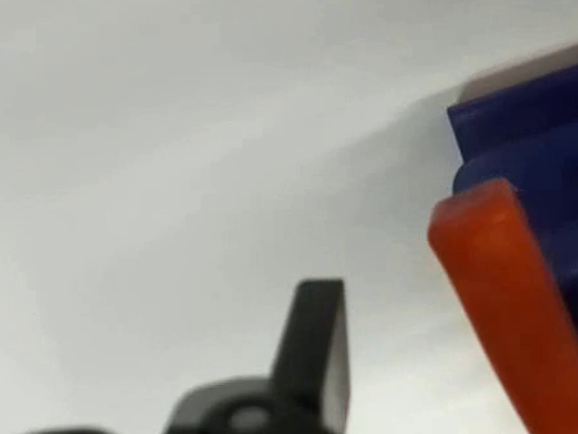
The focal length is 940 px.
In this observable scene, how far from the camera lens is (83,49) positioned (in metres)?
0.384

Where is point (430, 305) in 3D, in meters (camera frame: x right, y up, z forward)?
(0.054, -0.034, 0.354)

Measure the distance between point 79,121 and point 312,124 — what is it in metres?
0.093

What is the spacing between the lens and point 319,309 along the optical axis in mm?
148

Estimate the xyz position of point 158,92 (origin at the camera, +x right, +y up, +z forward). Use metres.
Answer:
(-0.047, 0.047, 0.377)

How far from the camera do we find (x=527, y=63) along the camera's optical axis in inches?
12.99

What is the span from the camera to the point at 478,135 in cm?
28.7

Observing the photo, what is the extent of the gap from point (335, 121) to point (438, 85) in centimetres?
4.1

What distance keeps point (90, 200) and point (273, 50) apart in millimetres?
96

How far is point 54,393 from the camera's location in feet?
1.348

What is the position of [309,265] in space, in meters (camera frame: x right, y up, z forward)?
(0.008, -0.019, 0.367)

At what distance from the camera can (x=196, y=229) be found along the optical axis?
1.246ft

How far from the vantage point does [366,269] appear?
1.180 ft

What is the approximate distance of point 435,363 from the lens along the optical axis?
0.356 m

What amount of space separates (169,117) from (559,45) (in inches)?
5.91

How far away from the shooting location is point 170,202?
15.04 inches

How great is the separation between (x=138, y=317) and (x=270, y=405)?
28.3cm

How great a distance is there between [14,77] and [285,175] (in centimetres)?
11.3
